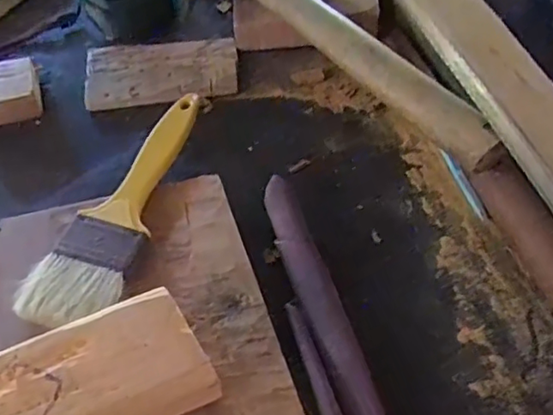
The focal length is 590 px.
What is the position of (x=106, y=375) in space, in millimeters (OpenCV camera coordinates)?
(-73, 72, 255)

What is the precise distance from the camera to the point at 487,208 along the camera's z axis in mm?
363

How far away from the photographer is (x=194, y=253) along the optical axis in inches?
13.17

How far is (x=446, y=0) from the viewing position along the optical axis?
422mm

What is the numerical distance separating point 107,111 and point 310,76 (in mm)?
151

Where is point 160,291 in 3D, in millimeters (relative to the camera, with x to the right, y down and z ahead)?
(-54, 40, 279)

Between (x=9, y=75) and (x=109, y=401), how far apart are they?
275 millimetres

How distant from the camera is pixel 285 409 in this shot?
282mm

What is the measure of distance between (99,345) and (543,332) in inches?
9.22

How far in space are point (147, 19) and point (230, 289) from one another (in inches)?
10.01

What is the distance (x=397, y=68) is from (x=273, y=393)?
21.4 centimetres

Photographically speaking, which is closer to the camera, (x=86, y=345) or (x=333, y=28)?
(x=86, y=345)

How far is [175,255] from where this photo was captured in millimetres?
334

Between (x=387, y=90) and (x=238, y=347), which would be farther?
(x=387, y=90)

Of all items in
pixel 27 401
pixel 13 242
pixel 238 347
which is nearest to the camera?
pixel 27 401

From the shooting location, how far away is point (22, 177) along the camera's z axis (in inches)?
16.10

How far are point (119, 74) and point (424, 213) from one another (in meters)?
0.242

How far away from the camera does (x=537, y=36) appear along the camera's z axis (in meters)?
0.489

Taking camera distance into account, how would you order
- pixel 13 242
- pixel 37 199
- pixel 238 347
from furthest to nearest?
pixel 37 199 > pixel 13 242 > pixel 238 347

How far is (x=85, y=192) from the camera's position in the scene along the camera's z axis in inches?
15.58

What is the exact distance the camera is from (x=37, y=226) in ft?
1.141

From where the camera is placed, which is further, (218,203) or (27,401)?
(218,203)

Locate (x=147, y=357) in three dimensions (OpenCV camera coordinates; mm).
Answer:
(-56, 66, 259)
